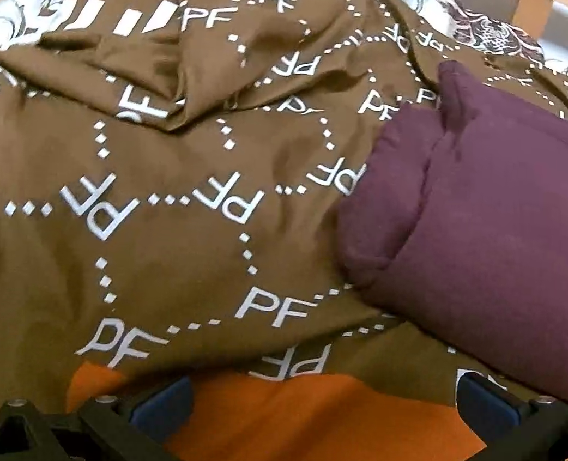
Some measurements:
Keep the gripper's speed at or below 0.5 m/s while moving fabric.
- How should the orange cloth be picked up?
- Pinch a raised fold gently.
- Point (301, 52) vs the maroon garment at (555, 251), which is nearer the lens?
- the maroon garment at (555, 251)
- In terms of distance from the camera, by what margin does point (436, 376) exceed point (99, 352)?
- 2.4 cm
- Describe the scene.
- A brown fabric printed with white letters and dotted lines is spread out with some wrinkles. A folded maroon cloth lies on it, and an orange cloth is near the gripper's two dark blue fingertips. Parts of other patterned fabric show along the top edge.
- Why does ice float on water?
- Ice floats because it is less dense than liquid water.
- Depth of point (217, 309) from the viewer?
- 18.1 cm
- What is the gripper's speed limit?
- The gripper's speed limit is 0.5 m/s.
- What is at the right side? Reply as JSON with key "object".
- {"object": "maroon cloth"}
